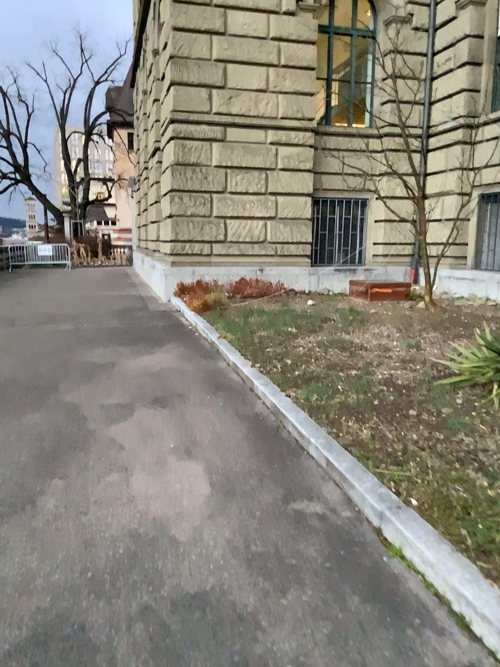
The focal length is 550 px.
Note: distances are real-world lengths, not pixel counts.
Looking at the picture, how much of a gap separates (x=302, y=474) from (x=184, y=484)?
705 mm

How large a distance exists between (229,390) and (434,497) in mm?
2395

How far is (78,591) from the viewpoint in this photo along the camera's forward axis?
2.22 m

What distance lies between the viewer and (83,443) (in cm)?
377

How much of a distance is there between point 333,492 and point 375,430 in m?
0.82

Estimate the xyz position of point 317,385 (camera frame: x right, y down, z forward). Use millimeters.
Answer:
(587, 508, 4707)

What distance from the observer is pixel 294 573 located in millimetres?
2361

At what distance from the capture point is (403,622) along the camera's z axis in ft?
6.82

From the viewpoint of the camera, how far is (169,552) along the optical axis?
250 centimetres

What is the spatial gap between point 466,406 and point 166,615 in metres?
2.86

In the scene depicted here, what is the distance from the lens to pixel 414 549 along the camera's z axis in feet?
7.81

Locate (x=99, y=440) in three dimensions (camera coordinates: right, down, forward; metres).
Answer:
(-1.04, 0.79, 3.82)

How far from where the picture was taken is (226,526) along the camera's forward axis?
2721 millimetres

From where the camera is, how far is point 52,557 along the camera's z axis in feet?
8.07

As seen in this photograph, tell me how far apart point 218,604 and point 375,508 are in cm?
96

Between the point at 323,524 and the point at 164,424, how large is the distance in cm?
172

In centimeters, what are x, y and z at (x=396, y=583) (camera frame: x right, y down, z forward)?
(62, 108, 231)

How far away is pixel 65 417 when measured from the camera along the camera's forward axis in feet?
13.9
